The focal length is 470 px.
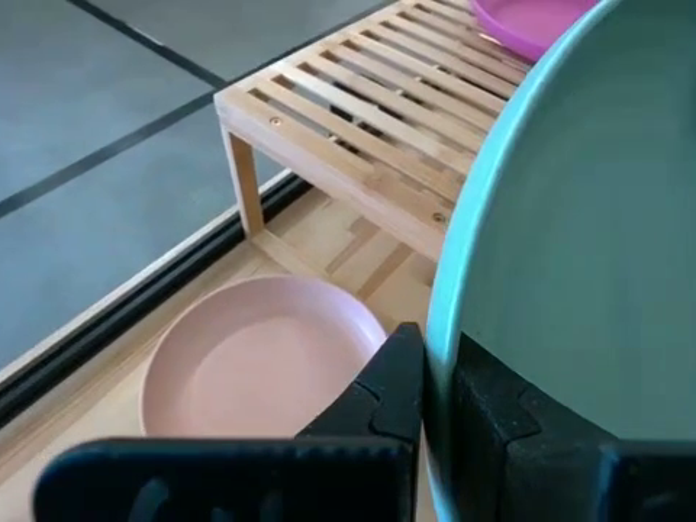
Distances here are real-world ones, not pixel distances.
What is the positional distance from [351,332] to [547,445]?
1.191 ft

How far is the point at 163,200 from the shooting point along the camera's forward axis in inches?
67.65

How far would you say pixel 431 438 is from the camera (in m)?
0.088

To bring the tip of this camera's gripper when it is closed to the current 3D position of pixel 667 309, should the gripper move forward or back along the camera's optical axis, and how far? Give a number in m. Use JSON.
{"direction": "forward", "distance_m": 0.042}

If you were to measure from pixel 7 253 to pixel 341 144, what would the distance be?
161.6cm

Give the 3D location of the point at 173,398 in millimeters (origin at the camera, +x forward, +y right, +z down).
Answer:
(383, -137, 109)

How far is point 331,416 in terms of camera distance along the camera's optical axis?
64 millimetres

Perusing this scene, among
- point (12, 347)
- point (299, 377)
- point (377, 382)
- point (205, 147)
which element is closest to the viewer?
point (377, 382)

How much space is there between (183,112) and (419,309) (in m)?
1.894

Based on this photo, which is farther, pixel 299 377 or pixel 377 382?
pixel 299 377

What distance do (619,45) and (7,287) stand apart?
1.739m

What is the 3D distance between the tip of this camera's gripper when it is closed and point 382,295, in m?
0.346

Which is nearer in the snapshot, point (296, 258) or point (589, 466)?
point (589, 466)

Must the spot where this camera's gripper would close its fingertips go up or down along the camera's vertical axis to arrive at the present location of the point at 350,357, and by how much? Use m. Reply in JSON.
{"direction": "down", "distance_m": 0.064}

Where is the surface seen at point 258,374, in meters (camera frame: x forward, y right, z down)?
(0.400, -0.074, 0.096)

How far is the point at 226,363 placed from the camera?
0.407 m

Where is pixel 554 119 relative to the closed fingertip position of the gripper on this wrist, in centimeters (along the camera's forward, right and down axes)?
(0.6, 3.2, -5.6)

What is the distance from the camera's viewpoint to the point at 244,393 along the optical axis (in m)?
0.390

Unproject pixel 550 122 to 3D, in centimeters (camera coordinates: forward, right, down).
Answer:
(11.3, 5.1, -3.5)

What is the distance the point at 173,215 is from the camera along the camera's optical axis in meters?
1.675

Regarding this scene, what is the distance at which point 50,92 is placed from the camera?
2093 mm

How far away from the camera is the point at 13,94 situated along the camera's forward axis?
2073 millimetres

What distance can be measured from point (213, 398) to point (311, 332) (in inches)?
3.78

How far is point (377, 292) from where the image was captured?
1.495ft

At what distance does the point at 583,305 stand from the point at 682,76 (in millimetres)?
73

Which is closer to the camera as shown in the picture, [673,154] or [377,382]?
[377,382]

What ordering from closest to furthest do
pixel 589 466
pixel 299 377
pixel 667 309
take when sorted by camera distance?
1. pixel 589 466
2. pixel 667 309
3. pixel 299 377
